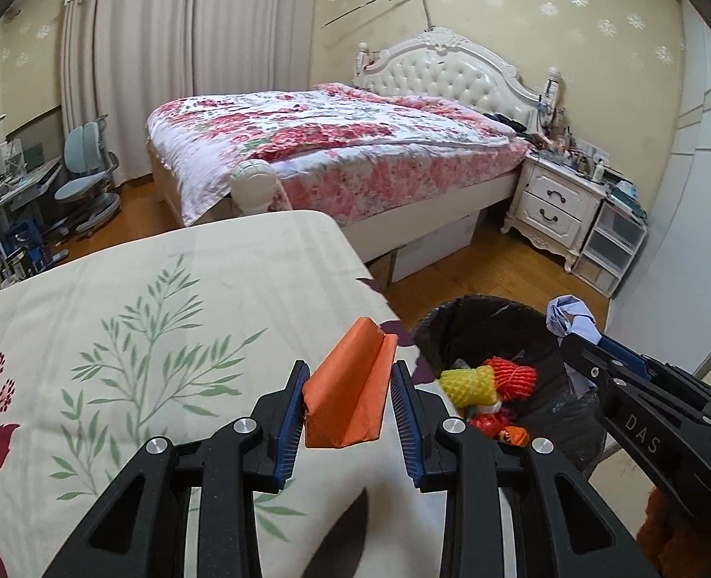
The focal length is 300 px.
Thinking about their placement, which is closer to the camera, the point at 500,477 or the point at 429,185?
the point at 500,477

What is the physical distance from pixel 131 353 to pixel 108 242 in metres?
1.928

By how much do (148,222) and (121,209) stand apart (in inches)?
19.81

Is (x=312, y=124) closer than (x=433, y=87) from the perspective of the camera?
Yes

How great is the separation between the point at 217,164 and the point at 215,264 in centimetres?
39.4

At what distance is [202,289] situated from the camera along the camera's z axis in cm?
24.5

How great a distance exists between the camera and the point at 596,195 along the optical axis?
3.891 feet

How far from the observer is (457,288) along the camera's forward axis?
1.300 meters

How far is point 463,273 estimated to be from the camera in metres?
1.394

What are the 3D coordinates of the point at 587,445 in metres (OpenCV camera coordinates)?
(0.264, 0.175, 0.227)

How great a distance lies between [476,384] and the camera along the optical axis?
12.11 inches

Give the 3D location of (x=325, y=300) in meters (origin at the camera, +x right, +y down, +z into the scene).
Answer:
(-0.025, 0.010, 0.251)

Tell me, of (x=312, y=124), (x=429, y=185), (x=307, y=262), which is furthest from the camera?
(x=429, y=185)

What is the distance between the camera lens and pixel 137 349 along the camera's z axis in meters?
0.187

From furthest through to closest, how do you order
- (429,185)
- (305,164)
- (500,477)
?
(429,185)
(305,164)
(500,477)

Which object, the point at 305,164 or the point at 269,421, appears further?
the point at 305,164

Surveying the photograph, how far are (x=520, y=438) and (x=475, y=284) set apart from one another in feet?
3.736

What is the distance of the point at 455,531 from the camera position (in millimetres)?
44

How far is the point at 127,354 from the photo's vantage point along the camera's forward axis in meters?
0.181

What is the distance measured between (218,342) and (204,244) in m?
0.146

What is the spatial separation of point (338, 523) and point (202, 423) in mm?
100

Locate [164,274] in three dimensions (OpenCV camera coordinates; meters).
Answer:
(-0.191, -0.016, 0.257)

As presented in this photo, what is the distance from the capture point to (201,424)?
0.505 feet
